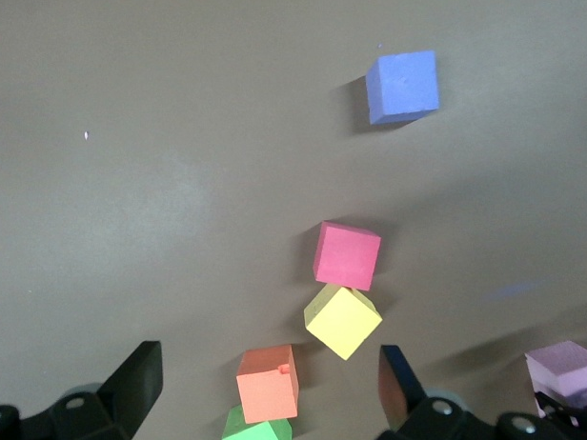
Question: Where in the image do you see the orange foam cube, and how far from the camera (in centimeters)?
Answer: column 268, row 382, 41 centimetres

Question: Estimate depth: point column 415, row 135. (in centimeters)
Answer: 44

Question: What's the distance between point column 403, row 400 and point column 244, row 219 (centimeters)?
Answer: 35

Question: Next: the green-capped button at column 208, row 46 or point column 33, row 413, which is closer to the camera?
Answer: No green-capped button in this image.

